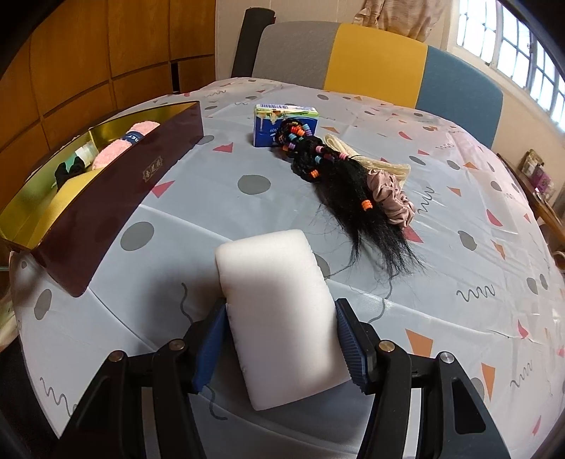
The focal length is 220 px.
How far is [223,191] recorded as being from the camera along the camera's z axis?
0.186 meters

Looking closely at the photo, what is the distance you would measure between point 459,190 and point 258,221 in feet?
1.031

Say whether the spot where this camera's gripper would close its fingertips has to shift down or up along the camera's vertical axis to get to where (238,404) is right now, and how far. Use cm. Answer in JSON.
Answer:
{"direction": "down", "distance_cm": 4.1}

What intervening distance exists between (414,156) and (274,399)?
385 millimetres

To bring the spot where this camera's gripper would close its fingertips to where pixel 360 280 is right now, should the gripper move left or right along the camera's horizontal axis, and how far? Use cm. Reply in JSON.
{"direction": "right", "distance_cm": 5.3}

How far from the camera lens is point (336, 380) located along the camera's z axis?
0.297ft

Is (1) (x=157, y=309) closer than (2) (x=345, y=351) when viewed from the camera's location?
No

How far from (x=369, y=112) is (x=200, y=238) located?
1.838 ft

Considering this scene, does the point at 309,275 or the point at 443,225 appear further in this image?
the point at 443,225

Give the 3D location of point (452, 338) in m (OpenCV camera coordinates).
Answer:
(0.126, 0.068, 0.112)

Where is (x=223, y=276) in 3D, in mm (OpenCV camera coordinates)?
(-32, 17, 119)

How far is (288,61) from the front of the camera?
0.700 meters

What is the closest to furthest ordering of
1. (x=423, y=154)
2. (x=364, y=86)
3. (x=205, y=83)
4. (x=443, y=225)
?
(x=443, y=225) → (x=423, y=154) → (x=364, y=86) → (x=205, y=83)

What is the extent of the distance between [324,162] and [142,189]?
17.1 centimetres

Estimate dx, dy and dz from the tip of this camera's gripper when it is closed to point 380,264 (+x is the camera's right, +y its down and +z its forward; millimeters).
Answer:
(73, -23, 21)

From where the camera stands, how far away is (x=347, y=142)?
28.4 cm

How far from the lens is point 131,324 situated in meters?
0.103

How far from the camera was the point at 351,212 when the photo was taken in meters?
0.162

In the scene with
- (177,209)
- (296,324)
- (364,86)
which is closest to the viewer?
(296,324)

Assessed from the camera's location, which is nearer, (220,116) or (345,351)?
(345,351)

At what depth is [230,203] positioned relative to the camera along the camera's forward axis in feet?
0.579

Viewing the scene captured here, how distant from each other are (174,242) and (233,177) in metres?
0.091

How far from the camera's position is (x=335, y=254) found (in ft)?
0.503

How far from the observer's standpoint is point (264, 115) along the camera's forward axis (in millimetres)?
209

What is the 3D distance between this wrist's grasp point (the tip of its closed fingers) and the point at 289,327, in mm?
28

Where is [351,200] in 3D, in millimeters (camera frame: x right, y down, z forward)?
(53, -36, 158)

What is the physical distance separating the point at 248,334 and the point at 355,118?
1.637 feet
